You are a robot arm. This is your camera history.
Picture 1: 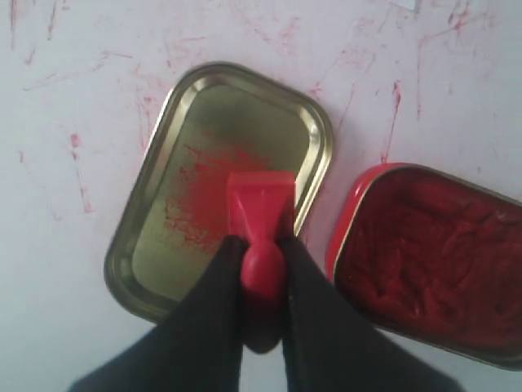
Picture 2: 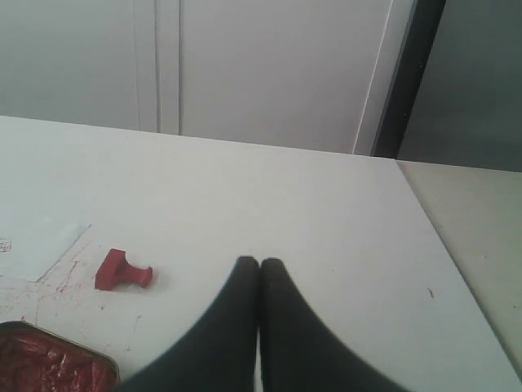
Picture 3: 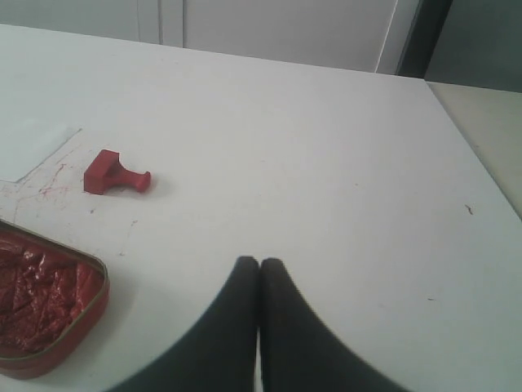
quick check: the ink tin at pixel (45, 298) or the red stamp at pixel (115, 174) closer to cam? Between the red stamp at pixel (115, 174) and the ink tin at pixel (45, 298), the nearer to the camera turns out to be the ink tin.
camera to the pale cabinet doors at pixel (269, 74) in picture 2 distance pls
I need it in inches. The depth of the pale cabinet doors at pixel (269, 74) in picture 2 is 33.0 inches.
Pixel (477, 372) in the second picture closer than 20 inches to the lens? yep
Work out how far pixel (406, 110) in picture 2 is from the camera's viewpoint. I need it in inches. Seen from the camera, pixel (406, 110) in picture 2 lies at a depth of 34.0 inches.
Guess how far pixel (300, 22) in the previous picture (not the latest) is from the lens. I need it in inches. The camera is separated from pixel (300, 22) in the previous picture (not the latest) by 31.0 inches.
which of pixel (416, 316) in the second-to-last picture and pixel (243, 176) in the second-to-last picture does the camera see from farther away Given pixel (416, 316) in the second-to-last picture and pixel (243, 176) in the second-to-last picture, the farther one from the lens is pixel (243, 176) in the second-to-last picture.
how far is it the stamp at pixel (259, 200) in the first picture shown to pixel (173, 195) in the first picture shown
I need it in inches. Taking depth into account, the stamp at pixel (259, 200) in the first picture shown and pixel (173, 195) in the first picture shown are 3.9 inches apart.
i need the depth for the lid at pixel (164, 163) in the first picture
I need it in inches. The lid at pixel (164, 163) in the first picture appears at a camera distance of 7.9 inches.
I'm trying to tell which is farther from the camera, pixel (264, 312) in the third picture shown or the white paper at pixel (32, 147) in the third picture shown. Of pixel (264, 312) in the third picture shown and the white paper at pixel (32, 147) in the third picture shown, the more distant from the viewpoint is the white paper at pixel (32, 147) in the third picture shown.
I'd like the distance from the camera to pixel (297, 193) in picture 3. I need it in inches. The distance between the lens and pixel (297, 193) in picture 3 is 15.6 inches.
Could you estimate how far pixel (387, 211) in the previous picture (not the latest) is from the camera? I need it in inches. The distance from the camera to pixel (387, 211) in the previous picture (not the latest) is 24.0 inches.
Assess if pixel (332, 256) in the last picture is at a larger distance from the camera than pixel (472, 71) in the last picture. nope
